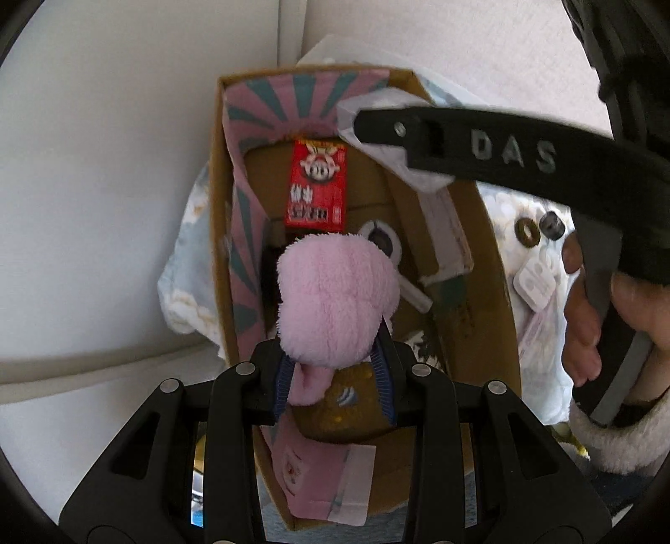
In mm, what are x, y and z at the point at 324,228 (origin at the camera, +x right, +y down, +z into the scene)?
(-7, -34, 206)

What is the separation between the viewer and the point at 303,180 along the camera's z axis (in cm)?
21.0

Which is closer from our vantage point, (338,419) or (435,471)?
(435,471)

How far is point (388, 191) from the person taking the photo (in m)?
0.246

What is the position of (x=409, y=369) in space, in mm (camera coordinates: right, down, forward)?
(25, 32, 78)

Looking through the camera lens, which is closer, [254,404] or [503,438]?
[503,438]

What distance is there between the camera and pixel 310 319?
0.305ft

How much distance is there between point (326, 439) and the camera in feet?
0.638

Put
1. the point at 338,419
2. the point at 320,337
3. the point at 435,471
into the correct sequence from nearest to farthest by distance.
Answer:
the point at 435,471, the point at 320,337, the point at 338,419

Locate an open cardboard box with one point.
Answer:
(494, 268)

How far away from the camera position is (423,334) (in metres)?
0.223

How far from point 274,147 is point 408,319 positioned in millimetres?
217

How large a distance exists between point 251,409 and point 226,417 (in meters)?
0.010

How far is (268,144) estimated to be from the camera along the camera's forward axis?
9.53 inches

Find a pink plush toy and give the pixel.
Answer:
(335, 293)

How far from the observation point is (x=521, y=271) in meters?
0.255

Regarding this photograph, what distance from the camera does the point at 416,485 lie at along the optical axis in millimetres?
40

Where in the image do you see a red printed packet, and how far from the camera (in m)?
(317, 184), 0.211 m

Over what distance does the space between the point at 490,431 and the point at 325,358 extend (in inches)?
2.52
